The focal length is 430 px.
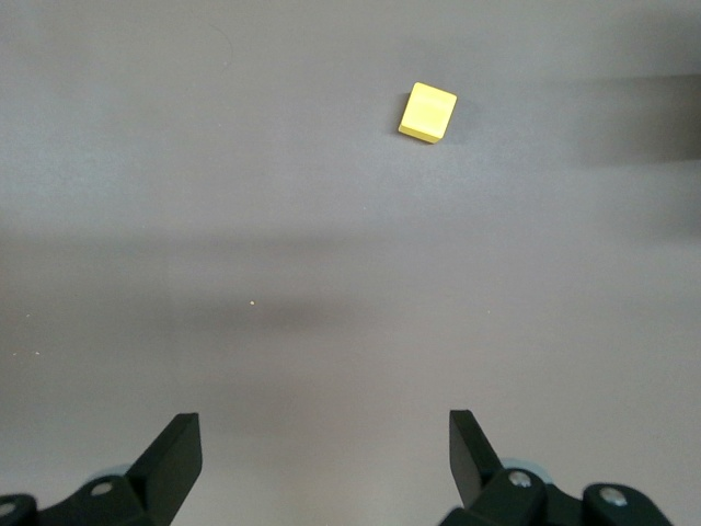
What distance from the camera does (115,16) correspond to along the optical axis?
0.518 meters

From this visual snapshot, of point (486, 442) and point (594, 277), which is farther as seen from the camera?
point (594, 277)

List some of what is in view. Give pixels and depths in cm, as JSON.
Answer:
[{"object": "yellow block", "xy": [427, 113], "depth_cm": 47.7}]

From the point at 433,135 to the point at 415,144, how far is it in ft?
0.160

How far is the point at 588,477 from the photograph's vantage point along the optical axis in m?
0.593

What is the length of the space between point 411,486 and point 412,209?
1.290 ft

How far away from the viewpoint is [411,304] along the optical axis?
0.562 m

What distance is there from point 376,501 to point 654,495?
1.289ft

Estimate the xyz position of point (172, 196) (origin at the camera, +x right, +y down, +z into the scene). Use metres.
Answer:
(-0.236, -0.089, 0.551)

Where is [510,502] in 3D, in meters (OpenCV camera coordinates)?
(0.036, 0.055, 0.097)

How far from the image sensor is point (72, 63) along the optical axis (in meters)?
0.528

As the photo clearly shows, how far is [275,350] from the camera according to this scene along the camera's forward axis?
0.579m

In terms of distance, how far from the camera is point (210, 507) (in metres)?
0.623

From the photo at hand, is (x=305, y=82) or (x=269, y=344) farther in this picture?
(x=269, y=344)

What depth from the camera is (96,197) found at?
1.819 ft

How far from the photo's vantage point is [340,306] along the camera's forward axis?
566mm

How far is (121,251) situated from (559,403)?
630 millimetres

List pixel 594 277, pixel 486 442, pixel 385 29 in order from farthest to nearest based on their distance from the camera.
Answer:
pixel 594 277
pixel 385 29
pixel 486 442
